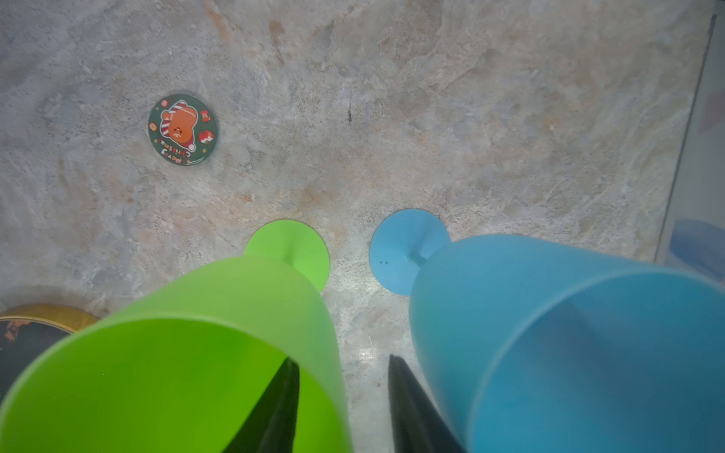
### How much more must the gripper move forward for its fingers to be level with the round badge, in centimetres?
14.4

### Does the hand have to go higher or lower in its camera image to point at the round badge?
up

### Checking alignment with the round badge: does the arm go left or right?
left

